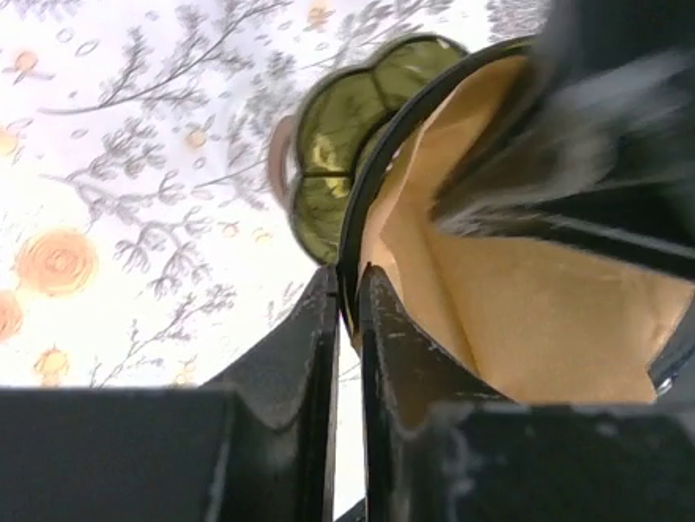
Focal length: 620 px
Where does the brown paper coffee filter near (x=557, y=324) sit laterally compared with the fingertips?
=> 6.0 centimetres to the right.
How far back from the lens is the brown paper coffee filter near (x=557, y=324)?
=> 18.0 centimetres.
